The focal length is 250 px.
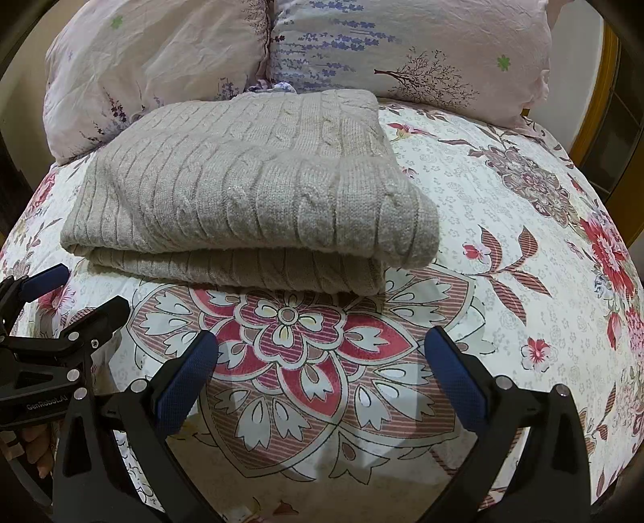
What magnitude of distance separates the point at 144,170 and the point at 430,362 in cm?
15.4

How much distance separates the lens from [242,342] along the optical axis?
10.0 centimetres

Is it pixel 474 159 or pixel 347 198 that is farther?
pixel 474 159

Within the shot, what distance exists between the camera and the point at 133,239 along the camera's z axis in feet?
0.33

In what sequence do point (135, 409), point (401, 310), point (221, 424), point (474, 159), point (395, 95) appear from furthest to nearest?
point (395, 95)
point (474, 159)
point (401, 310)
point (221, 424)
point (135, 409)

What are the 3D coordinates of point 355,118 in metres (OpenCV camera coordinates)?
(0.019, -0.081, 0.120)

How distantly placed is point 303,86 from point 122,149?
0.855ft

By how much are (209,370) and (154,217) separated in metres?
0.07

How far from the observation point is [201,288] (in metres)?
0.12

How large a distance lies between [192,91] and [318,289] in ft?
1.04

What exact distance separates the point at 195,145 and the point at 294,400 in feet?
0.40

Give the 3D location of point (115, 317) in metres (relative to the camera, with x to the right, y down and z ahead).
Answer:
(-0.105, 0.026, 0.093)

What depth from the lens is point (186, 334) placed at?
0.10 m

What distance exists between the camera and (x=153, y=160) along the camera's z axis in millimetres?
93

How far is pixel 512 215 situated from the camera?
0.15 m

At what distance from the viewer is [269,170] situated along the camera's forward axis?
85 mm

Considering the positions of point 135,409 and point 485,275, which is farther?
point 485,275

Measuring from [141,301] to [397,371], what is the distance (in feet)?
0.44

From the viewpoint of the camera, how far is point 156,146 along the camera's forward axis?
0.10m

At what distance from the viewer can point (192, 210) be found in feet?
0.28

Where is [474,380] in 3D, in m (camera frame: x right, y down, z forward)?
(0.049, 0.037, 0.063)

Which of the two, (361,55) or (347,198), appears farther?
(361,55)

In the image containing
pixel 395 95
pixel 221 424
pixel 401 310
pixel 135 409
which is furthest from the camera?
pixel 395 95
